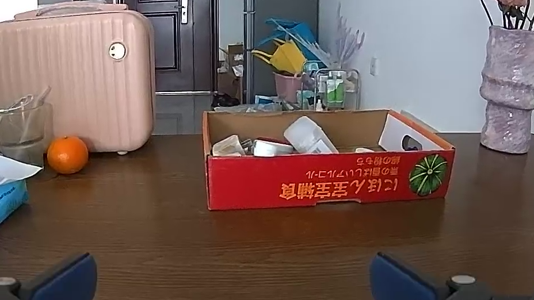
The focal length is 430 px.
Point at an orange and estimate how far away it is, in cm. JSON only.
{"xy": [66, 154], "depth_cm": 60.3}
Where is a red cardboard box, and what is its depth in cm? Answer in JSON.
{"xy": [239, 183], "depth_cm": 50.3}
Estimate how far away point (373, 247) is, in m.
0.427
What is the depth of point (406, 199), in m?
0.531
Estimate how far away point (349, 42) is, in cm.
241.8
